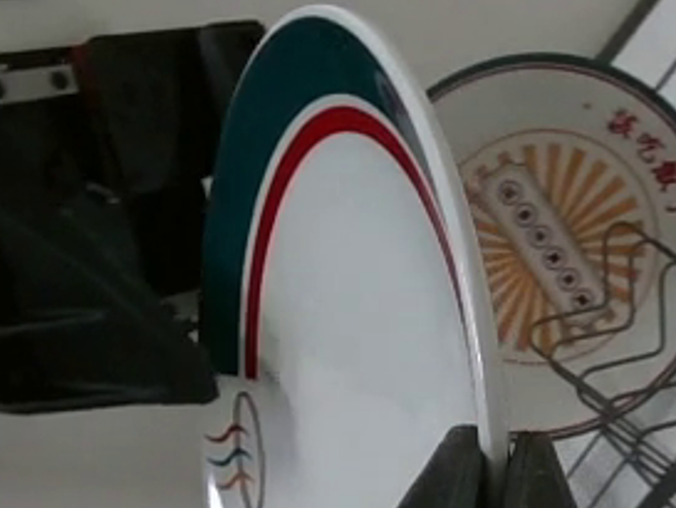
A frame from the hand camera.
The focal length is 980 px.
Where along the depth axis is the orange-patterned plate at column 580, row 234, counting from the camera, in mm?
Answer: Its depth is about 497 mm.
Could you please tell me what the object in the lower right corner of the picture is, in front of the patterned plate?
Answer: A metal wire rack
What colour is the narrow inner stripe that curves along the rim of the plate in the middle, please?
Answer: Red
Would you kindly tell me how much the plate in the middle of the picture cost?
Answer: I can't tell from the photo how much the plate cost.
